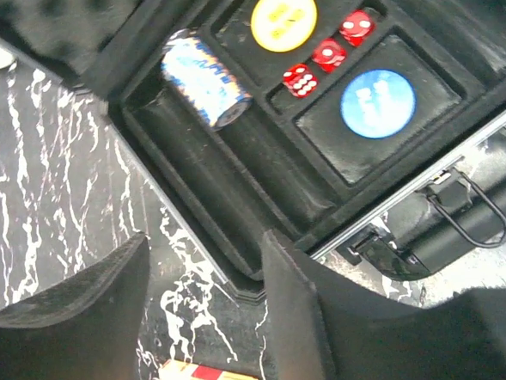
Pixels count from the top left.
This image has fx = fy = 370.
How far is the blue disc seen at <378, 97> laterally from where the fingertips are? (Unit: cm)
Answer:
12.3 to the right
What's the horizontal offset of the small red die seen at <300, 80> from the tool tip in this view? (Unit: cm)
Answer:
6.9 to the right
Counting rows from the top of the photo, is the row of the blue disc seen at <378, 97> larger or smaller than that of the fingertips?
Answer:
smaller
